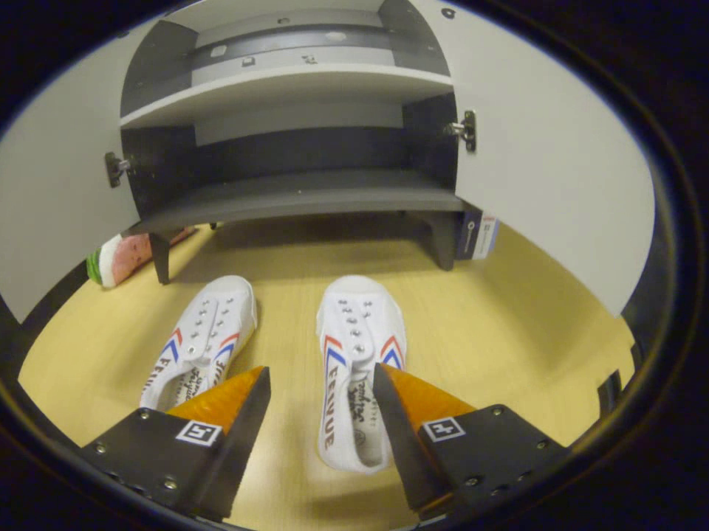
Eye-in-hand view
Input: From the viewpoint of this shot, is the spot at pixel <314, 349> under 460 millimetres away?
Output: yep
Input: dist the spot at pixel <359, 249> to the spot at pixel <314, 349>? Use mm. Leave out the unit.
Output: 213
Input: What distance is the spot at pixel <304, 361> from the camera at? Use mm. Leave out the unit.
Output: 205
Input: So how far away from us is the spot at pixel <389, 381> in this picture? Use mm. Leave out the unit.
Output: 119
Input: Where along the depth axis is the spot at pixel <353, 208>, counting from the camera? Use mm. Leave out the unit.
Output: 250
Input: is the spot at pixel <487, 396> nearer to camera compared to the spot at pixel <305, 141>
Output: yep
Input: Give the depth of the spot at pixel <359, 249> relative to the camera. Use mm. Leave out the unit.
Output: 386
